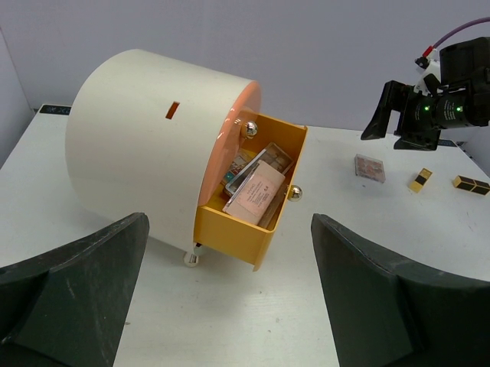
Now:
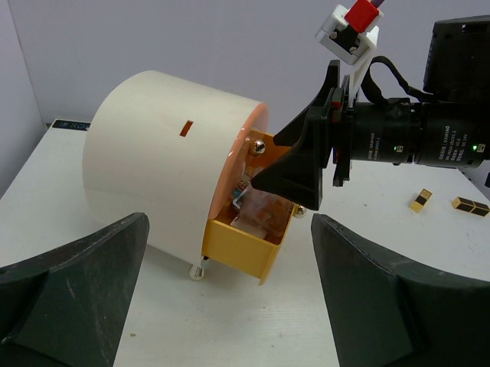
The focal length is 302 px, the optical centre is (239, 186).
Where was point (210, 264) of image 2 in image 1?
[203, 250]
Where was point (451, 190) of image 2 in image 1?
[451, 169]
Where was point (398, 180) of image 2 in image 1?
[397, 159]
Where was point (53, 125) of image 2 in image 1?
[40, 111]
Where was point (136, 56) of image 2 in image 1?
[123, 35]
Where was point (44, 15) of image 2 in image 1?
out of view
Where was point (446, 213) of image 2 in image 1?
[446, 192]
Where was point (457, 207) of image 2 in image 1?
[457, 186]
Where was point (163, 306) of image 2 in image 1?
[157, 294]
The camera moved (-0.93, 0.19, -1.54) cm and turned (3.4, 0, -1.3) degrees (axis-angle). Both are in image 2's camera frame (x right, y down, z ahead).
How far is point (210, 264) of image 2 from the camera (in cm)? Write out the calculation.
Same point in image 1: (203, 250)
Lens distortion: small
Without the rotation = (203, 250) rotated by (-3.4, 0, 1.3) degrees = (201, 268)
Parallax in x = 201 - 210 = -9 px, too small to triangulate
Depth: about 48.7 cm
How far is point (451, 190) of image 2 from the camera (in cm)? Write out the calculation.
Same point in image 1: (451, 169)
Lens distortion: small
Without the rotation = (451, 169) rotated by (-3.4, 0, 1.3) degrees = (451, 192)
Parallax in y = 192 - 190 = 2 px, too small to triangulate
Depth: about 78.3 cm
